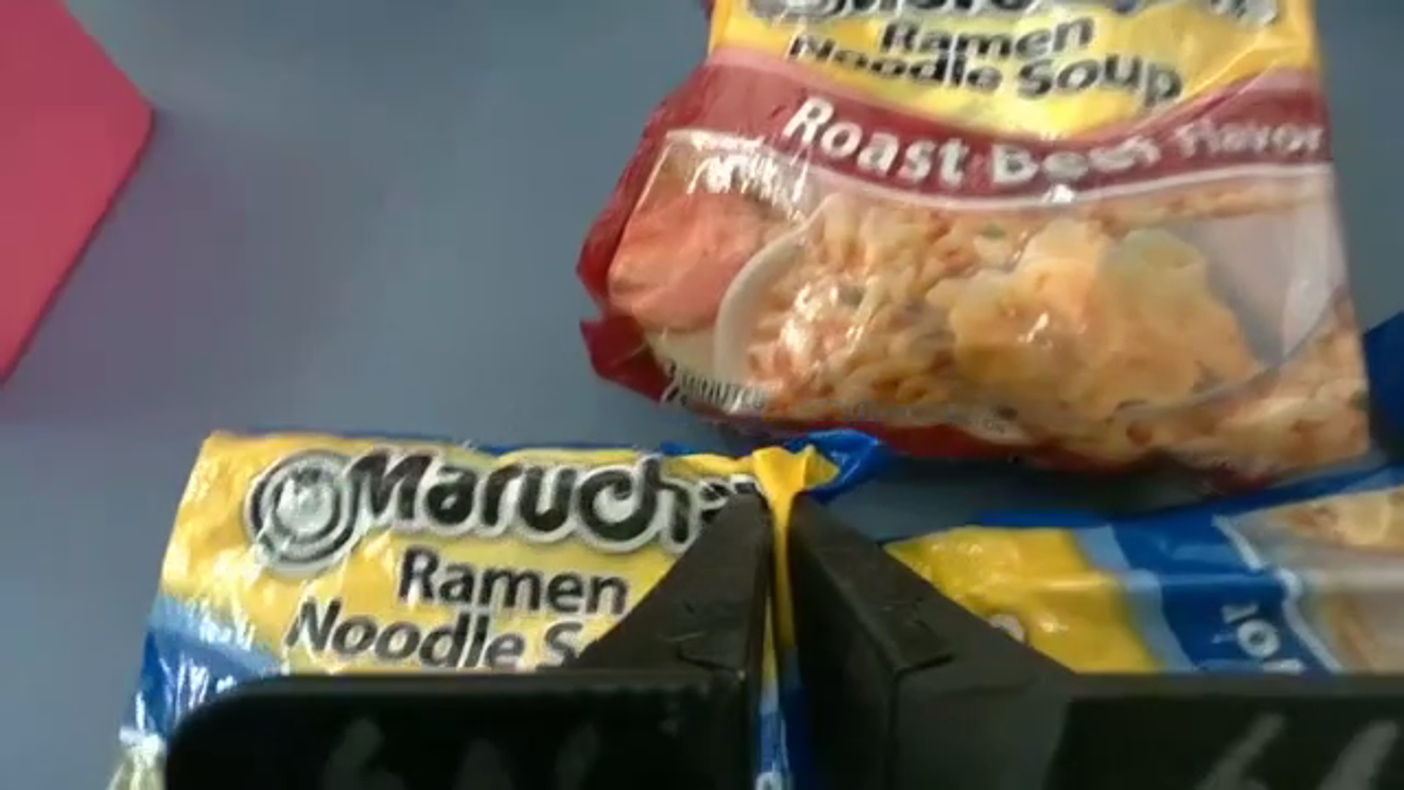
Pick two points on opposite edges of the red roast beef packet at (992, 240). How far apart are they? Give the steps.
Actual span ≈ 12.1 cm
Opposite edges: (586, 240), (1341, 240)
Apparent span = 1341 - 586 = 755 px
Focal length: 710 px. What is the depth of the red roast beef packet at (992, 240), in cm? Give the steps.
Depth = focal length × actual span / apparent span = 710 × 12.1 / 755 = 11.4 cm
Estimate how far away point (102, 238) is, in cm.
19.1
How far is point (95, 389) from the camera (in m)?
0.172
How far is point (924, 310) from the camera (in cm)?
11.1
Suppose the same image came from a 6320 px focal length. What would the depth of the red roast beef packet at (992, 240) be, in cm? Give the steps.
Depth = focal length × actual span / apparent span = 6320 × 12.1 / 755 = 101.3 cm
